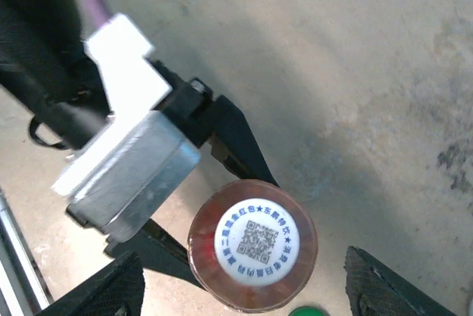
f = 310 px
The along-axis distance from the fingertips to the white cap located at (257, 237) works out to 0.017 metres.
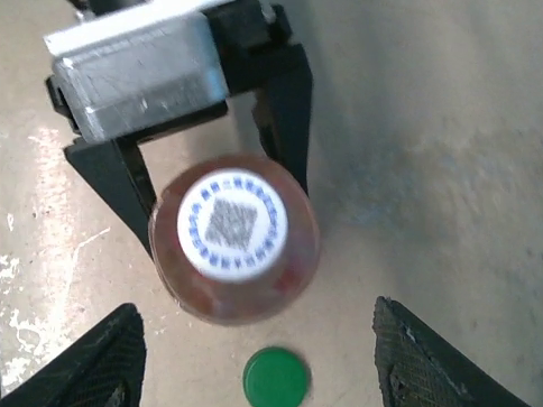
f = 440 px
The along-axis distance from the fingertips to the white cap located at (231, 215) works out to 0.030 metres.
